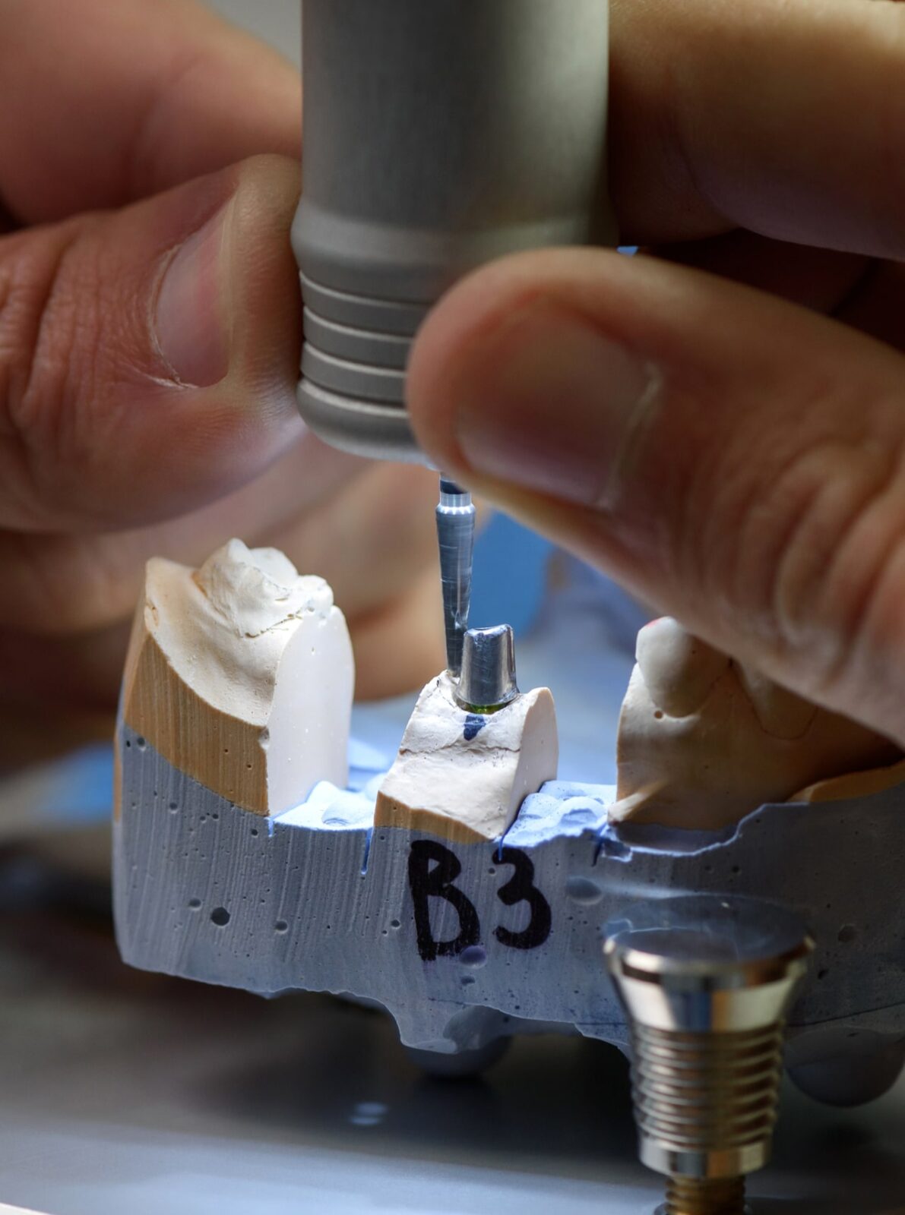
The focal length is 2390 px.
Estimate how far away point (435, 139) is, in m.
0.127
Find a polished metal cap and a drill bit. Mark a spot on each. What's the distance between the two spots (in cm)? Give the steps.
Polished metal cap: at (706, 1032), depth ~ 13.6 cm
Drill bit: at (457, 565), depth ~ 14.8 cm
Offset across the image ~ 3.0 cm
Depth offset = 14.8 - 13.6 = 1.2 cm
Straight-line distance = sqrt(offset across the image**2 + depth offset**2) = sqrt(3.0**2 + 1.2**2) = 3.2 cm
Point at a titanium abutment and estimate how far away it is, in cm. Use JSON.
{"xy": [488, 670], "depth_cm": 15.6}
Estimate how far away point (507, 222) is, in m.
0.130
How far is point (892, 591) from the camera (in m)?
0.126
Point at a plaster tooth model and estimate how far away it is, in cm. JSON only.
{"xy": [242, 676], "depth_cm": 16.0}
